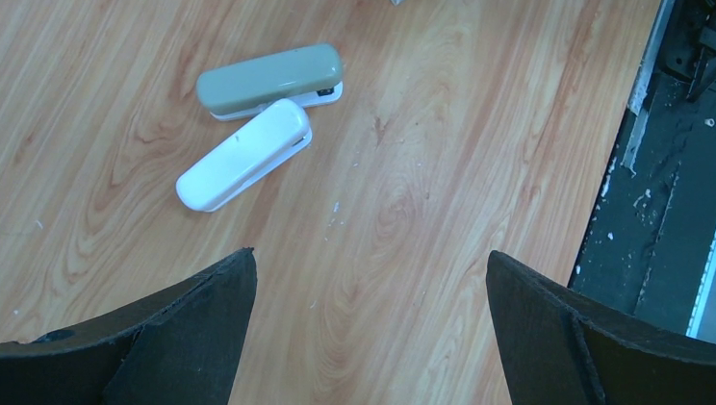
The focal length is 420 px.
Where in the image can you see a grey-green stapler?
[268,79]

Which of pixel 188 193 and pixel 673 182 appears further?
pixel 673 182

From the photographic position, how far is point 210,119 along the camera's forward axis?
0.334m

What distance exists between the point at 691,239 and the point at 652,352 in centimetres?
39.6

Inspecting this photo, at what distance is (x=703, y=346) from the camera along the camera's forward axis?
0.224 ft

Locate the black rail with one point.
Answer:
[671, 168]

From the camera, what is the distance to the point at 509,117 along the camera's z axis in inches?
14.27

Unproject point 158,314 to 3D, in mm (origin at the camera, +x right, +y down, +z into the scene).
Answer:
(-42, 23, 87)

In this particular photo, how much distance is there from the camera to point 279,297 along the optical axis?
0.327 m

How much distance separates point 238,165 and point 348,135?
9.9 cm

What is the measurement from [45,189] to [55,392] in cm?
32.6

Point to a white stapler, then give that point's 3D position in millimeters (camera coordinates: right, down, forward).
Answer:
(243, 155), at (-77, -32, 288)

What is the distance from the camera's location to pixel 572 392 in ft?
0.274

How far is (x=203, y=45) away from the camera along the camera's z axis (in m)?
0.339

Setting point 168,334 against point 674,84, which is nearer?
point 168,334

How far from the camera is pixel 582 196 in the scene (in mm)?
363

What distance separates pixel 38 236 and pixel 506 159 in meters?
0.373

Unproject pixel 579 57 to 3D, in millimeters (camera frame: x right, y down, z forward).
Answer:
(205, -134, 376)

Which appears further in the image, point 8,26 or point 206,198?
point 8,26

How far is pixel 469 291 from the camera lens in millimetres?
344
